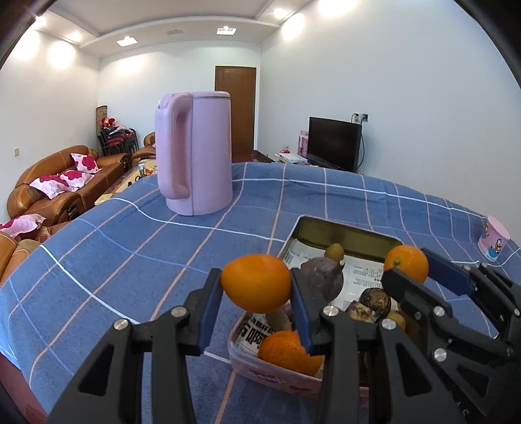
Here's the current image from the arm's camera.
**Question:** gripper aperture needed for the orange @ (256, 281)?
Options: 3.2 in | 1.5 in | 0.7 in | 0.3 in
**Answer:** 1.5 in

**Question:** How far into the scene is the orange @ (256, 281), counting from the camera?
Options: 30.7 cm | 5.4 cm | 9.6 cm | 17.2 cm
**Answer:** 9.6 cm

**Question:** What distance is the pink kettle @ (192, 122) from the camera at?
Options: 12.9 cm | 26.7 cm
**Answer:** 26.7 cm

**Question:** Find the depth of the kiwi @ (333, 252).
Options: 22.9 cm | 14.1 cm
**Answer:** 22.9 cm

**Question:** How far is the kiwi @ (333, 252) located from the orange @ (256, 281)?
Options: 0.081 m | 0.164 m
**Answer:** 0.164 m

